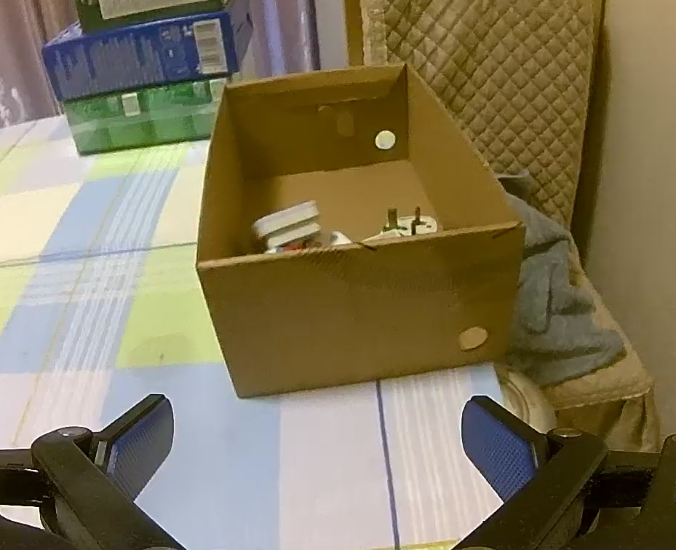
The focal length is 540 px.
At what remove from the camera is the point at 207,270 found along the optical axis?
327 mm

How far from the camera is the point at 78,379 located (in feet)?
1.416

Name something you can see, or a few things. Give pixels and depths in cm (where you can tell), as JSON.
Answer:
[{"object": "grey cloth", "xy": [560, 301], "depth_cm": 85.2}, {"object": "quilted cover", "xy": [487, 61], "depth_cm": 86.2}, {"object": "pronged plug", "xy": [404, 225]}]

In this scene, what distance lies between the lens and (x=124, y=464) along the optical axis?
0.101m

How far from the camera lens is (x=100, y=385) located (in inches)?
16.71

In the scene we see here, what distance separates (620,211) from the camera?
0.980m

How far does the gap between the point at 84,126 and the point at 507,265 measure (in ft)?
2.144

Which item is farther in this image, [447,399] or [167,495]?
[447,399]

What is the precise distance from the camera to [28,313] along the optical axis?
50.1cm

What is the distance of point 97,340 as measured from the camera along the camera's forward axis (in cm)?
46.9

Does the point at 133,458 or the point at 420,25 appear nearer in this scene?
the point at 133,458

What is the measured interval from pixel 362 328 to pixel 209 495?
0.157m

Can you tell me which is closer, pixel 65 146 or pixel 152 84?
pixel 152 84

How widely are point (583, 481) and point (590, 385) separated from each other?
79.2 cm

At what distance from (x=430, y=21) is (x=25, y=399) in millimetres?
792

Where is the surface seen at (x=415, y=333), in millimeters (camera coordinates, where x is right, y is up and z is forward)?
(55, -41, 383)

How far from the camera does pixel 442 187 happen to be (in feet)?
1.772

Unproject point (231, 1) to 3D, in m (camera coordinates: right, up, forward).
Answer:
(-0.142, 0.374, 0.668)
